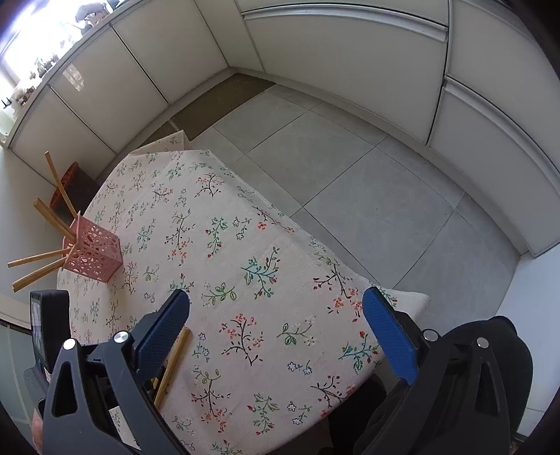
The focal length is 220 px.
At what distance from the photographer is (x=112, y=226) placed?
354mm

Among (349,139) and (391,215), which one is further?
(349,139)

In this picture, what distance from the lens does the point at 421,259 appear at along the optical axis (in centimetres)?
41.4

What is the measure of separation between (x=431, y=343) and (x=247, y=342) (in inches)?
7.22

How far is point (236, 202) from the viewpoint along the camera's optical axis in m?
0.27

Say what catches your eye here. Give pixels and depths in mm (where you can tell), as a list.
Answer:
- red waste bin [66, 186]
- grey tiled floor [367, 168]: 542 mm

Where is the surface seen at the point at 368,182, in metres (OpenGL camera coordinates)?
(0.244, 0.131, -0.525)

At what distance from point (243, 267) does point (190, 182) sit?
6.93 inches

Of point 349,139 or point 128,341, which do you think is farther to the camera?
point 349,139

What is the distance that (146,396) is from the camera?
42 millimetres

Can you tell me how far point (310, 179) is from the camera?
1.899 ft

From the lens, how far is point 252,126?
74.7 cm

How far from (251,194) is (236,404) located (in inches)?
10.77

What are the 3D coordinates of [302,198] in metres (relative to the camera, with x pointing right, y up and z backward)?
(0.068, 0.088, -0.563)

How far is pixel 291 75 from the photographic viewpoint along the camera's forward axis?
0.66 metres

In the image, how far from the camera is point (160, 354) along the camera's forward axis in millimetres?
72

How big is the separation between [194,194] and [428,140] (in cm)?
53.4

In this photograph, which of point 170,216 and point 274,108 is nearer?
point 170,216
